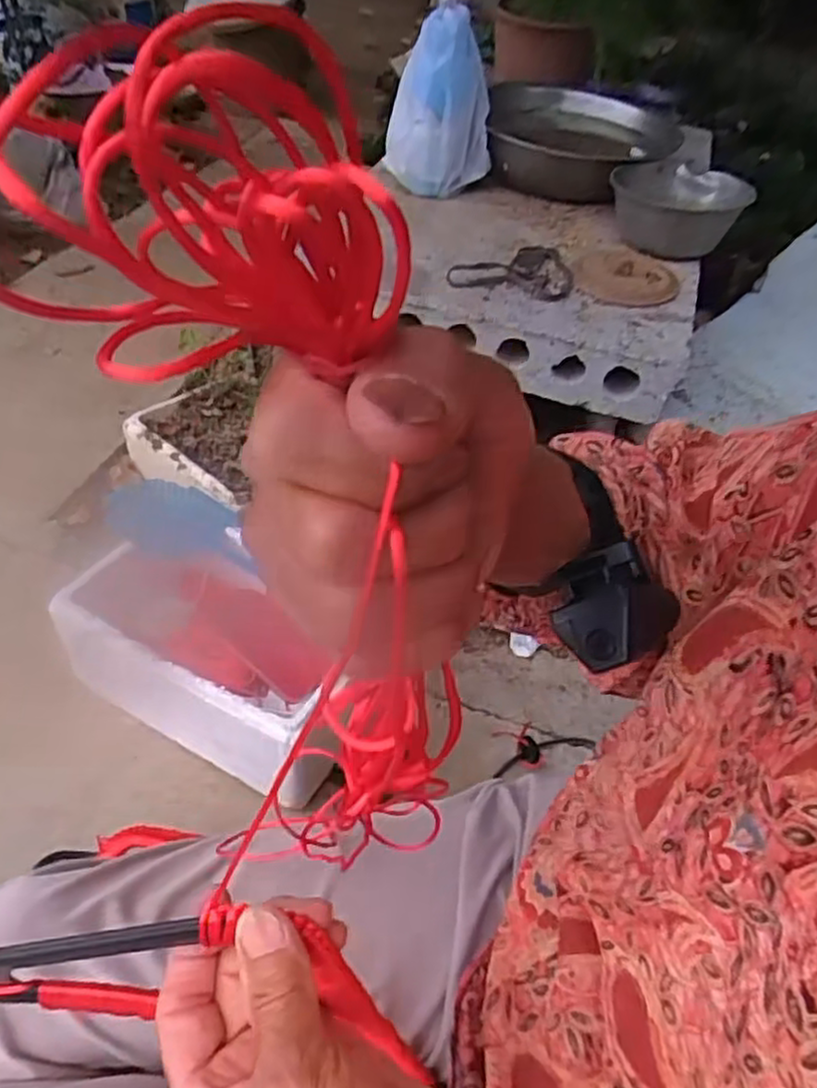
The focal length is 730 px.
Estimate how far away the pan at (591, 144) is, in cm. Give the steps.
Edges: (487, 123), (682, 141)
Real span ≈ 28.1 cm
Span in the image = √((682 - 487)² + (141 - 123)²) = 196 px
Distance from the camera = focal length · real span / span in the image = 730 · 28.1 / 196 = 104.7 cm
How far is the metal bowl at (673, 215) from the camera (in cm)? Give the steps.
Edges: (614, 197), (756, 197)
Real span ≈ 18.0 cm
Span in the image = 756 - 614 = 142 px
Distance from the camera = focal length · real span / span in the image = 730 · 18.0 / 142 = 92.5 cm
